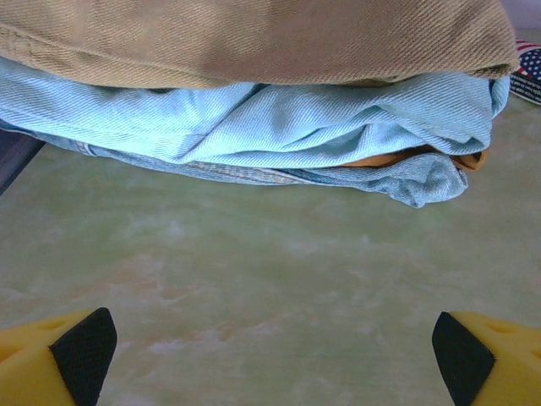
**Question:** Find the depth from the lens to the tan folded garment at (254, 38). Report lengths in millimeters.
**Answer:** Roughly 146 millimeters.

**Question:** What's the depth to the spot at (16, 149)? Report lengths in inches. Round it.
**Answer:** Close to 11 inches.

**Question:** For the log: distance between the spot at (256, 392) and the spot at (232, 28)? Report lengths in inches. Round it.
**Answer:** The distance is about 6 inches.

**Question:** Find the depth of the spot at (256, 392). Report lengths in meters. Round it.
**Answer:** Roughly 0.15 meters from the viewpoint.

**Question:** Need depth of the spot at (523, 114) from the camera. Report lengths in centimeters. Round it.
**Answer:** Somewhere near 27 centimeters.

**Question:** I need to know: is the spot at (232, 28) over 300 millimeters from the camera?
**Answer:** no

